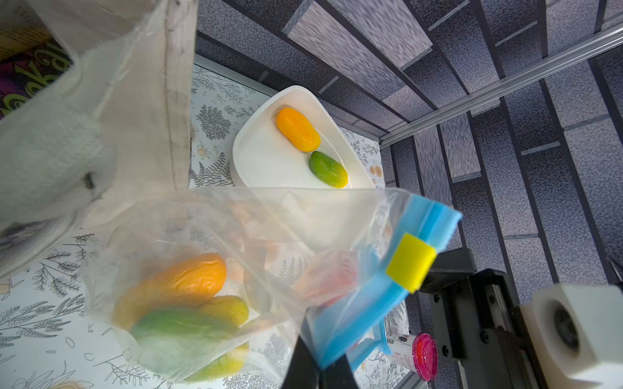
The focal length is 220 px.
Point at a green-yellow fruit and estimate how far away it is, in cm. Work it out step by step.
Position in the image: (328, 170)
Edges: (309, 157), (347, 183)
Span in pixels = √((347 − 309)² + (183 − 157)²) = 46 px
Physical span ≈ 12.0 cm
Distance = focal length × physical span / span in pixels = 220 × 12.0 / 46 = 57.4 cm
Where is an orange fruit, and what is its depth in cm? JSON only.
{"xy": [298, 130], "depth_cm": 48.0}
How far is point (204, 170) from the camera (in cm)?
37.8
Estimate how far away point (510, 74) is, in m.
0.608
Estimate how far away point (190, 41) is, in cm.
11.4
